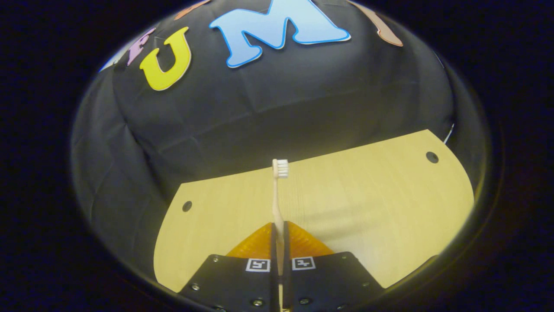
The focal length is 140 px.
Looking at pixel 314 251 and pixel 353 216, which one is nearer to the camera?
pixel 314 251

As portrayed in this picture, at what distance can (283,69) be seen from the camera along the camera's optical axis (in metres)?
0.30

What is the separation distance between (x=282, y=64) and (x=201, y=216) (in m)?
0.51

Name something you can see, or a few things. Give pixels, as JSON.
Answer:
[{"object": "slim cream toothbrush", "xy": [278, 219]}]

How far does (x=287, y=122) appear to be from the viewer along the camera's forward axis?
0.40 metres

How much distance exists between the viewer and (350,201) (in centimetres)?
23.4

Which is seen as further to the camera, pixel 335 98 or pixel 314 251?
pixel 335 98

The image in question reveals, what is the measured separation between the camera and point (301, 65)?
0.923 ft

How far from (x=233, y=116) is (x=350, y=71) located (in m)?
0.39

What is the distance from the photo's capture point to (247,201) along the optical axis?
31.7 centimetres

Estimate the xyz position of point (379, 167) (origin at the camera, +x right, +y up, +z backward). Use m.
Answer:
(0.245, 0.006, -0.263)

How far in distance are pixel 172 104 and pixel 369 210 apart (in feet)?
2.38

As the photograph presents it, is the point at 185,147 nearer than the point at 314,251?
No

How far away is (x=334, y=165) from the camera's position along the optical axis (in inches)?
12.66

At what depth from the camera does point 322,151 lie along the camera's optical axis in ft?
1.38

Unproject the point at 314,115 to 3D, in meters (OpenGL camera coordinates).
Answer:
(0.119, 0.173, -0.366)

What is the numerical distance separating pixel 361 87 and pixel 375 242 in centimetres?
42.0

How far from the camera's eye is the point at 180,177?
0.70 meters
